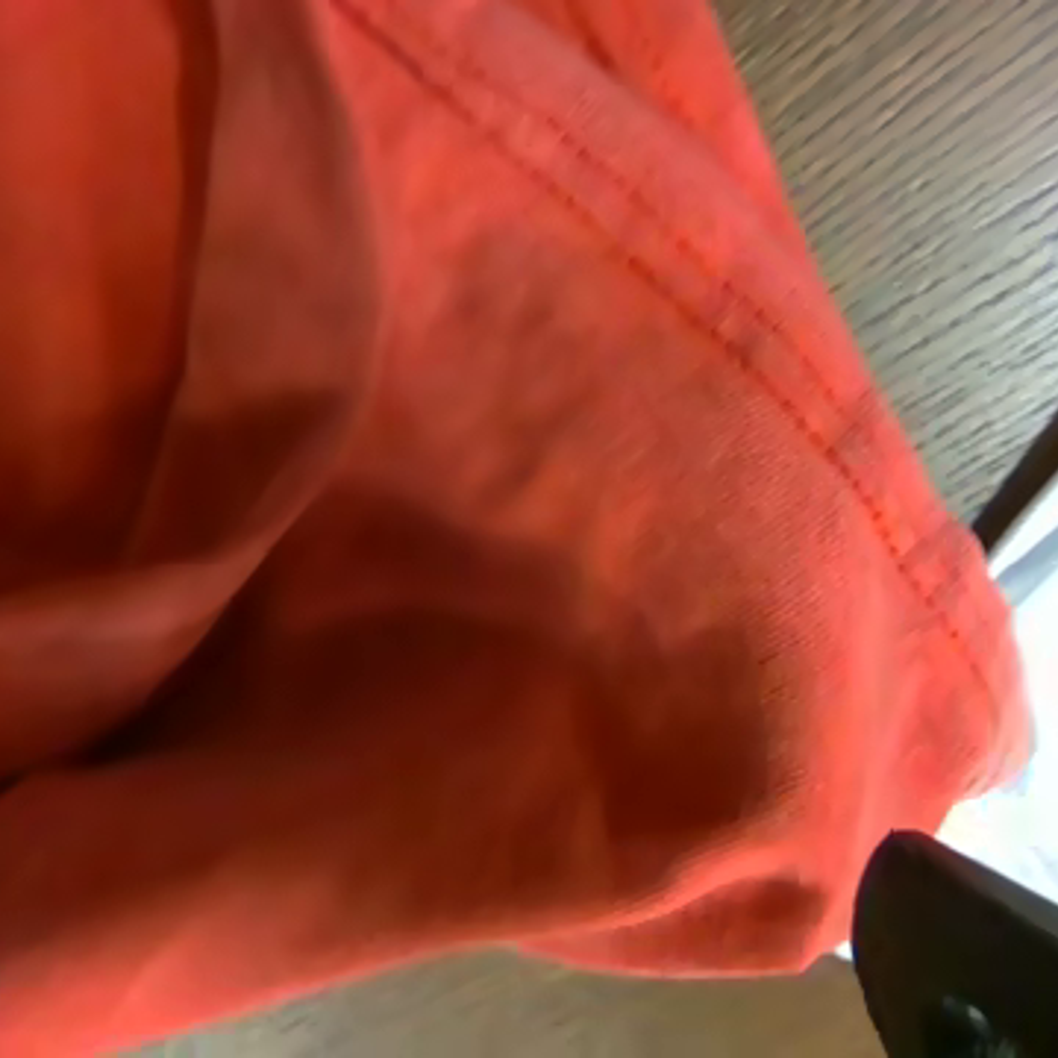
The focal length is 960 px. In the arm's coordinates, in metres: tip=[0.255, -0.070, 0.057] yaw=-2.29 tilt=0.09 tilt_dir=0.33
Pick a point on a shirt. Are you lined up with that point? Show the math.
Shirt: pixel (659, 677)
Spot straight below the gripper: (444, 606)
Offset right in the picture ≈ 0.033 m
Offset up in the picture ≈ -0.006 m
Picture right, in the arm's axes = (cos(yaw), sin(yaw)) = (cos(-2.29), sin(-2.29)) = (-0.659, -0.752)
Picture up, in the arm's axes = (-sin(yaw), cos(yaw)) = (0.752, -0.659)
Move = offset right × picture right + offset up × picture up = 0.033 × (-0.659, -0.752) + (-0.006) × (0.752, -0.659) = (-0.026, -0.021) m
Target = tip + move = (0.255, -0.070) + (-0.026, -0.021) = (0.229, -0.091) m
Length of the move = √((-0.026)² + (-0.021)²) = 0.033 m
Lined up (within 0.02 m)? 0.033 ≥ 0.02, so no
